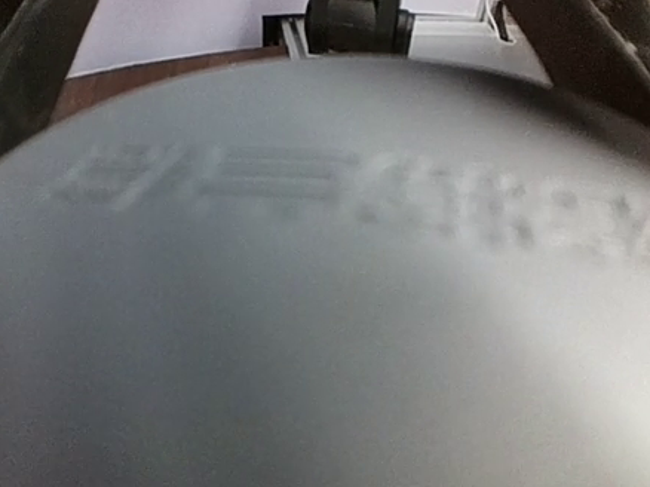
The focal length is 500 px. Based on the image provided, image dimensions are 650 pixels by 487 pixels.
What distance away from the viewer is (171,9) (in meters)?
0.55

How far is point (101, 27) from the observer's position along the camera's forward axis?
53.9 cm

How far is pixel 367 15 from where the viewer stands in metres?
0.37

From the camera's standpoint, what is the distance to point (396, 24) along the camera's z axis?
1.233 ft

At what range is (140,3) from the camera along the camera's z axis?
0.54 m

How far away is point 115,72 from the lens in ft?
1.80

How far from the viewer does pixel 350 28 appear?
375 millimetres

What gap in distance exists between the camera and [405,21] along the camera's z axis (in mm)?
379

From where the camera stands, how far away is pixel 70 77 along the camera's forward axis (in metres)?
0.55
